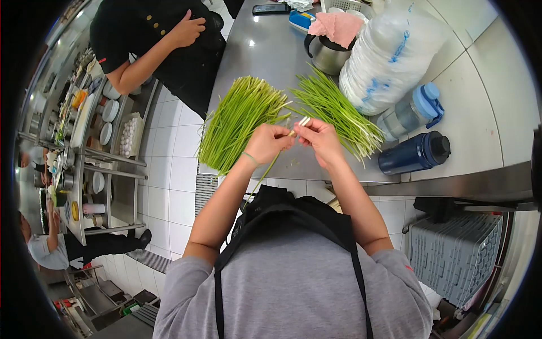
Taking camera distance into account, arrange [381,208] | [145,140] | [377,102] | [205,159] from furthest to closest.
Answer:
[145,140]
[381,208]
[205,159]
[377,102]

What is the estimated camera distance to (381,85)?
281 millimetres

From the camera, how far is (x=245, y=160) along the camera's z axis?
1.012 ft

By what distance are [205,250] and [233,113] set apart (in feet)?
1.110

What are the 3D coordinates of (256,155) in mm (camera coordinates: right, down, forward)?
(-42, -22, 312)

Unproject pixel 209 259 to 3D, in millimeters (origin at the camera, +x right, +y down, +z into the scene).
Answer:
(-123, 160, 256)

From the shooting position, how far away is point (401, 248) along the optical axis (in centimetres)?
119.8

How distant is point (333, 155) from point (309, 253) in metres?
0.186

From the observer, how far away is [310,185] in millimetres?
1315

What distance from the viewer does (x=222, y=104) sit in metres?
0.452

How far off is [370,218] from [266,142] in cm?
25.4

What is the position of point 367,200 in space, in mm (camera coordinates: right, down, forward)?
(178, 67, 319)

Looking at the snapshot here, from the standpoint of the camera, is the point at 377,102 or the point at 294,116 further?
the point at 294,116

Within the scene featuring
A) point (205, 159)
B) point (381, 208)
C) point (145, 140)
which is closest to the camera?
point (205, 159)

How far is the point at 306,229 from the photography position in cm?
29.1

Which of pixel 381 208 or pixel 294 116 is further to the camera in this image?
pixel 381 208

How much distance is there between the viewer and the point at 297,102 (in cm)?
47.8

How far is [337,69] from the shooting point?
44.0cm

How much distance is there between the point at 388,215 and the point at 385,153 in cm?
119.9

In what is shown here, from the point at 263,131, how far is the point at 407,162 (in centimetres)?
33.0

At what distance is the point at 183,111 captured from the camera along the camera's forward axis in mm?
1439

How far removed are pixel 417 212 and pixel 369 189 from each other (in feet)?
3.792
